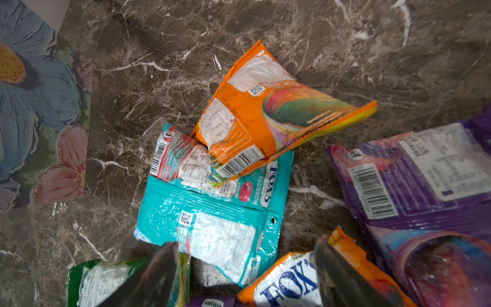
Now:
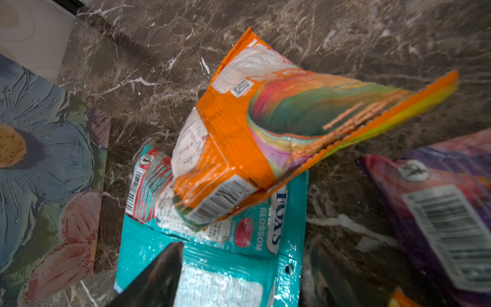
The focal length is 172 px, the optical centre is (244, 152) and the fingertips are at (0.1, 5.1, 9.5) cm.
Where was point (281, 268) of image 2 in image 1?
[269, 219]
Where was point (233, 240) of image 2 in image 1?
[238, 196]
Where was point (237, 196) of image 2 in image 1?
[251, 159]
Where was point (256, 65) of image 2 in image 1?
[265, 73]
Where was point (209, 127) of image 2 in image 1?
[235, 114]
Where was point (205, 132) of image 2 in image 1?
[233, 117]
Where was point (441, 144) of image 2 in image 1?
[373, 141]
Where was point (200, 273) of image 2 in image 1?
[211, 218]
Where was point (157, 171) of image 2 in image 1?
[178, 144]
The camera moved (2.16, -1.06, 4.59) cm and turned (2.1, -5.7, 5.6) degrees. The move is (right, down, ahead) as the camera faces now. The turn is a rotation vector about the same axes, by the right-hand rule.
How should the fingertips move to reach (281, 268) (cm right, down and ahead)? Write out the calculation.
Match in image 1: (269, 219)
Lens distortion: small
Without the rotation = (269, 219) rotated by (-2.1, 5.7, -5.6) degrees = (294, 224)
Shift in y = 224 - 268 = -44 px
Pixels from centre = 224 - 152 = 72 px
Depth = (focal length * move down - pixels from centre * move ahead) / shift = (172 * (-1.06) - 72 * 4.59) / (-44) = (-182.32 - 330.48) / (-44) = -512.8 / (-44) = 11.7 cm
Right of the camera ~ 2.5 cm
Down from the camera ~ 7.4 cm
From the fingertips = (right, down, depth) - fingertips = (2.5, 7.4, 11.7) - (0.1, 5.1, 9.5) = (2.4, 2.3, 2.2) cm
Between the fingers? no
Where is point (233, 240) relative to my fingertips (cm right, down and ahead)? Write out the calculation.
Match in image 1: (238, 196)
Lens distortion: small
Without the rotation = (238, 196) rotated by (-2.1, 5.7, -5.6) degrees = (260, 202)
Shift in y = 202 - 240 = -38 px
Pixels from centre = 202 - 152 = 50 px
Depth = (focal length * move down - pixels from centre * move ahead) / shift = (172 * (-1.06) - 50 * 4.59) / (-38) = (-182.32 - 229.5) / (-38) = -411.82 / (-38) = 10.8 cm
Right of the camera ~ -0.7 cm
Down from the camera ~ 5.2 cm
From the fingertips = (right, down, depth) - fingertips = (-0.7, 5.2, 10.8) - (0.1, 5.1, 9.5) = (-0.8, 0.1, 1.3) cm
Between the fingers? maybe
